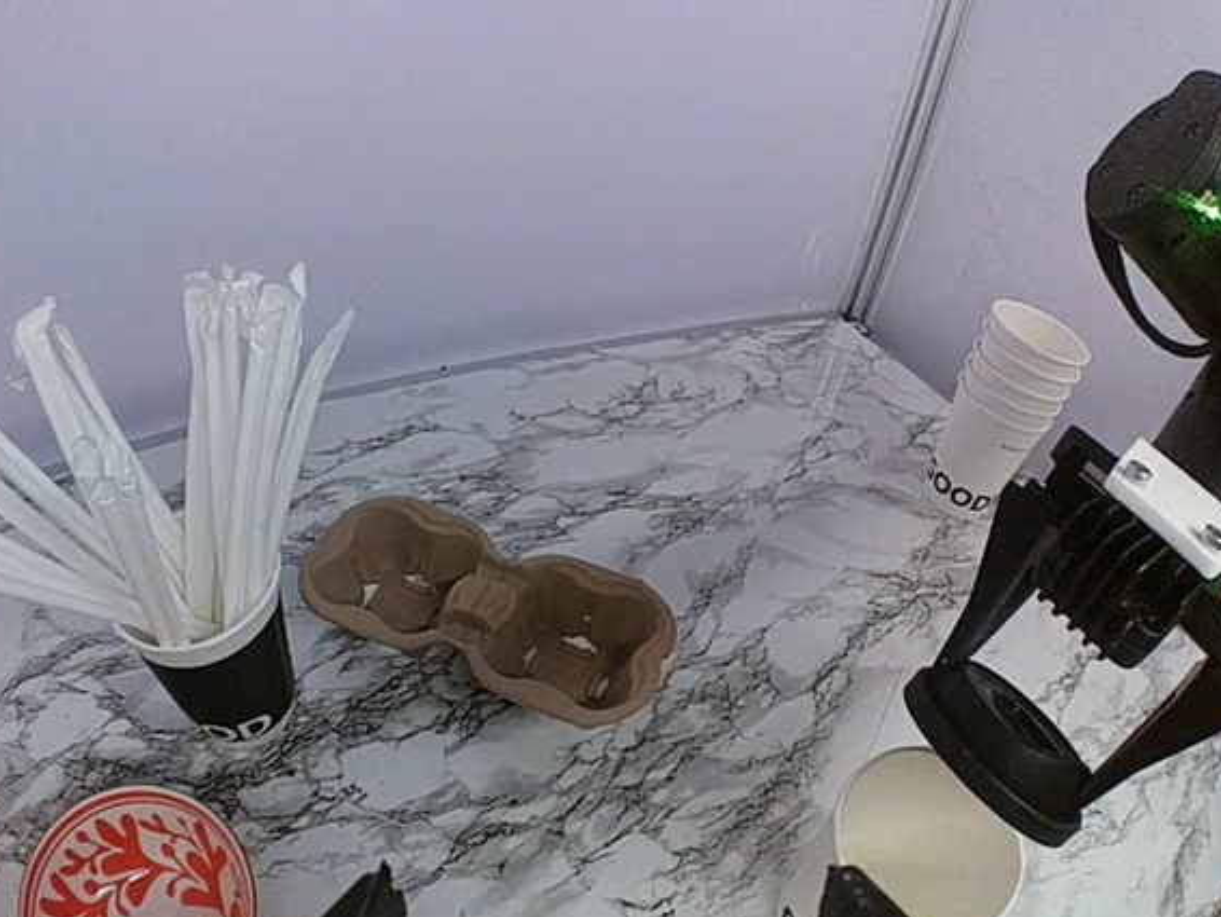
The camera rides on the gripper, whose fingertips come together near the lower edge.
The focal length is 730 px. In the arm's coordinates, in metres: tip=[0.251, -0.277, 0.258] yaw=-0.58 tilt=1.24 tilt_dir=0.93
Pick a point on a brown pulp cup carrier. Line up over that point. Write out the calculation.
Brown pulp cup carrier: pixel (570, 637)
Spot straight below the gripper: below the image
Error right in the image ≈ 0.017 m
Error up in the image ≈ 0.241 m
Image right, in the arm's axes = (cos(yaw), sin(yaw)) = (cos(-0.58), sin(-0.58)) = (0.836, -0.548)
Image up, in the arm's axes = (-sin(yaw), cos(yaw)) = (0.548, 0.836)
Move = error right × image right + error up × image up = 0.017 × (0.836, -0.548) + 0.241 × (0.548, 0.836) = (0.146, 0.192) m
Goal = tip + move = (0.251, -0.277) + (0.146, 0.192) = (0.397, -0.085) m
Distance to move = √(0.146² + 0.192²) = 0.241 m
Lined up before moving (within 0.02 m)? 0.241 ≥ 0.02, so no
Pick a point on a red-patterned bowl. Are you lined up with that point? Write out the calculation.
Red-patterned bowl: pixel (139, 890)
Spot straight below the gripper: below the image
Error right in the image ≈ -0.189 m
Error up in the image ≈ 0.047 m
Image right, in the arm's axes = (cos(yaw), sin(yaw)) = (cos(-0.58), sin(-0.58)) = (0.836, -0.548)
Image up, in the arm's axes = (-sin(yaw), cos(yaw)) = (0.548, 0.836)
Move = error right × image right + error up × image up = -0.189 × (0.836, -0.548) + 0.047 × (0.548, 0.836) = (-0.132, 0.143) m
Goal = tip + move = (0.251, -0.277) + (-0.132, 0.143) = (0.119, -0.134) m
Distance to move = √((-0.132)² + 0.143²) = 0.195 m
Lined up (within 0.02 m)? 0.195 ≥ 0.02, so no
